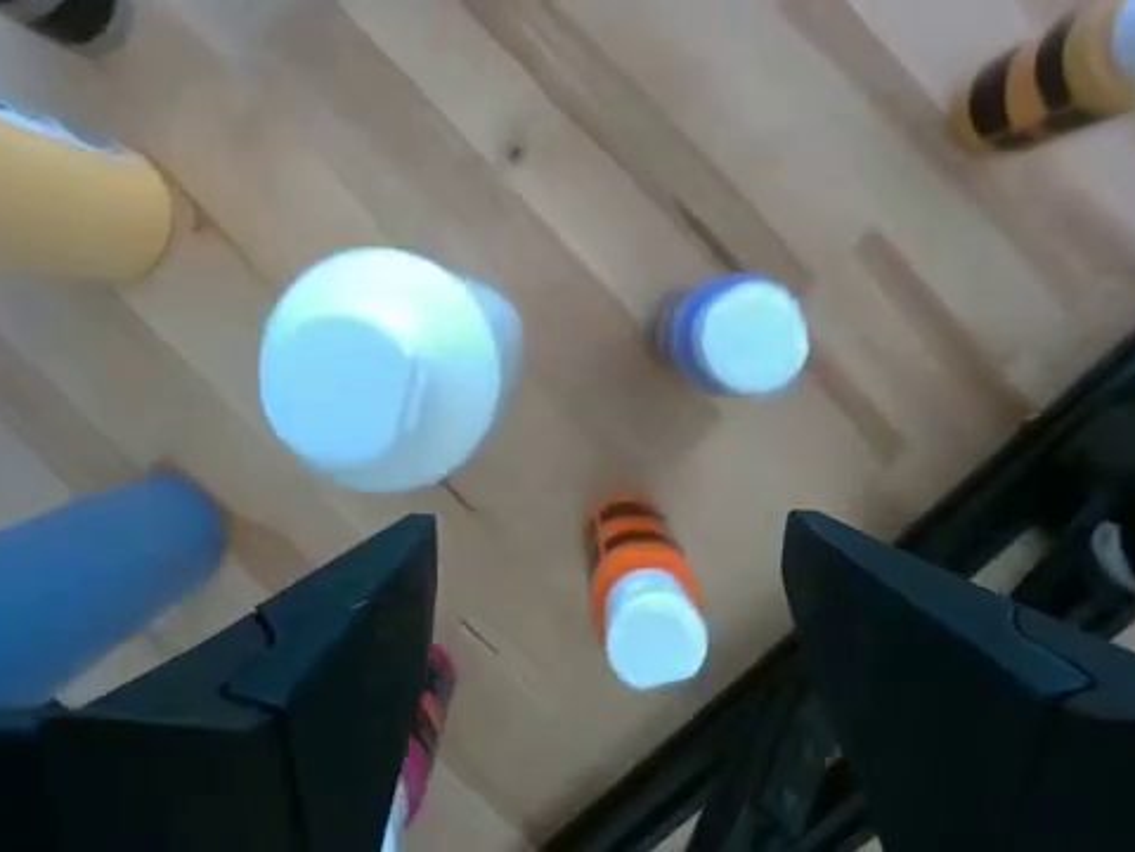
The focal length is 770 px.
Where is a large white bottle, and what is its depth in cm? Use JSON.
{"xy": [384, 368], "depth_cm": 13.1}
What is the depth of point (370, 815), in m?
0.079
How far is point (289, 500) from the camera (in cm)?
30.0
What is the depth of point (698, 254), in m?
0.283
